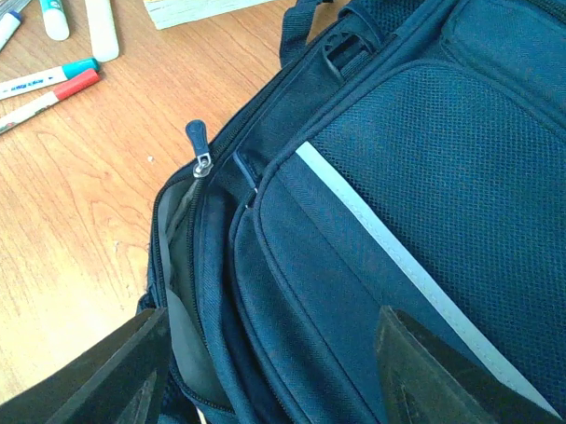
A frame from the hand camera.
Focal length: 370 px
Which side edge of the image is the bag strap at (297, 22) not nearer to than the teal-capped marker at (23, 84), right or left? left
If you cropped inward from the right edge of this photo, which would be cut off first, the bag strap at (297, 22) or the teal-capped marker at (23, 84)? the bag strap
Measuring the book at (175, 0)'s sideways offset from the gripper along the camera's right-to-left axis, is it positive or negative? positive
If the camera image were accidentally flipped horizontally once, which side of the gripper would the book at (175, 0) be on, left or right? right
